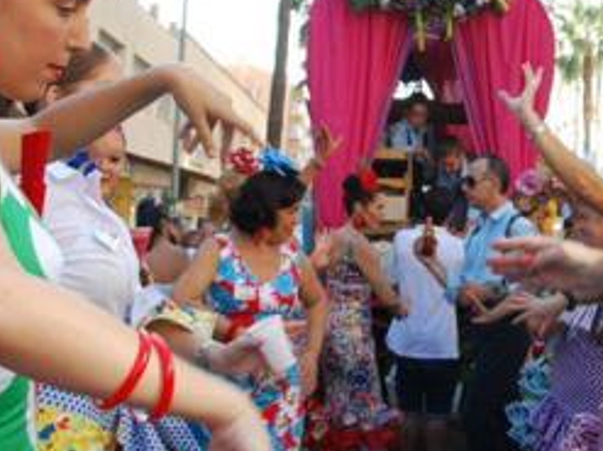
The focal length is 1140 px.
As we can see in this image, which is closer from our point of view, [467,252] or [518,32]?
[467,252]

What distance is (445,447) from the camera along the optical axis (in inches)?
349

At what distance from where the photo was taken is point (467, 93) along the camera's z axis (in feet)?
37.0

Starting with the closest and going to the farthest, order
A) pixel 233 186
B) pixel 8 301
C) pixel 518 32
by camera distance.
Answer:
pixel 8 301, pixel 233 186, pixel 518 32

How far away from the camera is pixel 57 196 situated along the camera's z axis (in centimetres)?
413

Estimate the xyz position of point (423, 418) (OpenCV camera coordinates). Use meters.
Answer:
(0.94, 1.48, 8.73)

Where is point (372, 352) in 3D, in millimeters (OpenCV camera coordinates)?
(487, 866, 7815)

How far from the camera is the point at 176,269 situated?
6.92m

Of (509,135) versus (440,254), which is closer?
(440,254)

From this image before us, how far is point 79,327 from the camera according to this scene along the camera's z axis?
153 cm

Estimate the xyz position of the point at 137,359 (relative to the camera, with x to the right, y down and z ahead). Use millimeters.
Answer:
(-212, 176, 1555)

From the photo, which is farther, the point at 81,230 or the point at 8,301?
the point at 81,230

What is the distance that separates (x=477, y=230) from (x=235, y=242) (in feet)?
8.60

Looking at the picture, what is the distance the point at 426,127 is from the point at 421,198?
1.00 metres

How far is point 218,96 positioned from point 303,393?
133 inches

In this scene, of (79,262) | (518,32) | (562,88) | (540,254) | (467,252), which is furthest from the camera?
(562,88)

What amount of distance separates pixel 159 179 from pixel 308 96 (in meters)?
36.6

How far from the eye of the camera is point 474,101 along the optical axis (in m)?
11.3

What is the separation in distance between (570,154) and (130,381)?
99.3 inches

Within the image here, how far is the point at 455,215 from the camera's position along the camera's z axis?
1055cm

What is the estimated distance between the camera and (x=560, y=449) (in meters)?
5.00

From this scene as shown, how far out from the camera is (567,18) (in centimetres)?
6305

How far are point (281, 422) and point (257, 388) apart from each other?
209 millimetres
